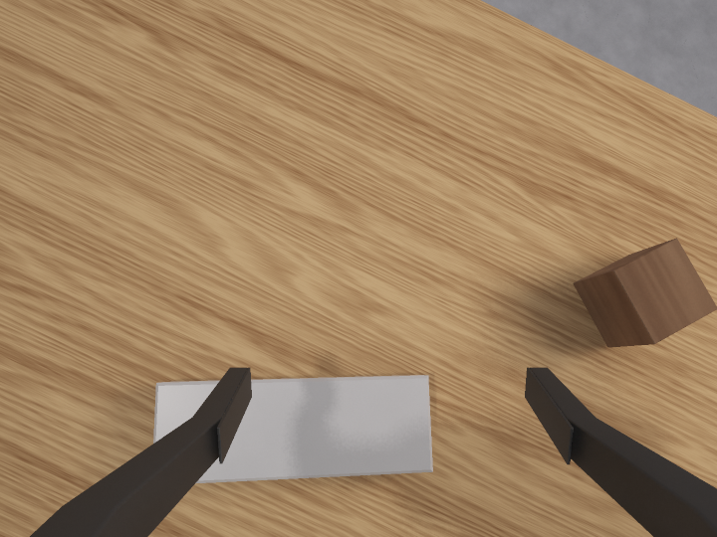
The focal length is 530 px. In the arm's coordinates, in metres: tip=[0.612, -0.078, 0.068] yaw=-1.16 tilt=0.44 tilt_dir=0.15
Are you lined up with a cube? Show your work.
Cube: at (645, 295)
Going straight down, the gripper lands at: (361, 378)
Gap right in the image ≈ 0.123 m
Gap up in the image ≈ 0.036 m
Image right, in the arm's axes = (cos(yaw), sin(yaw)) = (cos(-1.16), sin(-1.16)) = (0.399, -0.917)
Image up, in the arm's axes = (-sin(yaw), cos(yaw)) = (0.917, 0.399)
Move = gap right × image right + gap up × image up = 0.123 × (0.399, -0.917) + 0.036 × (0.917, 0.399) = (0.082, -0.098) m
Goal = tip + move = (0.612, -0.078) + (0.082, -0.098) = (0.694, -0.176) m
Distance to move = √(0.082² + (-0.098)²) = 0.128 m
Lined up (within 0.02 m)? 0.128 ≥ 0.02, so no
